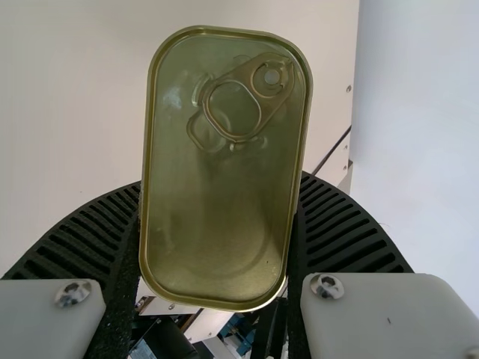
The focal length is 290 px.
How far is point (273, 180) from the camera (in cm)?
9.8
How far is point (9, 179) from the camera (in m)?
0.219
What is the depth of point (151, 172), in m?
0.099
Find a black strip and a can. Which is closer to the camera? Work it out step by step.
Black strip: at (326, 157), depth ≈ 75.4 cm
Can: at (228, 97), depth ≈ 9.6 cm
Comparison: 9.6 < 75.4
Closer to the camera: can
